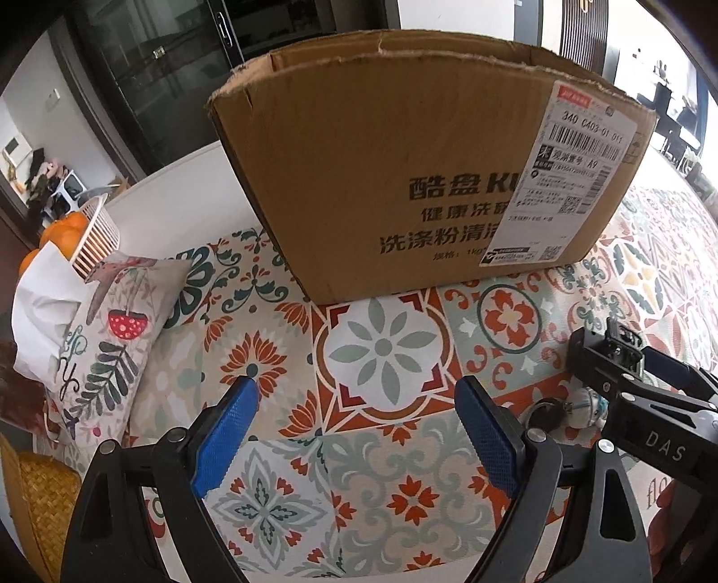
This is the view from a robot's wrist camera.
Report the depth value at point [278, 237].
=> 130 mm
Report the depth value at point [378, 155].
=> 96 mm
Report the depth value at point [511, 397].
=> 148 mm
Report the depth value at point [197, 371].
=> 188 mm
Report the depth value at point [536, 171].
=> 101 mm
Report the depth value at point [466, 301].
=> 185 mm
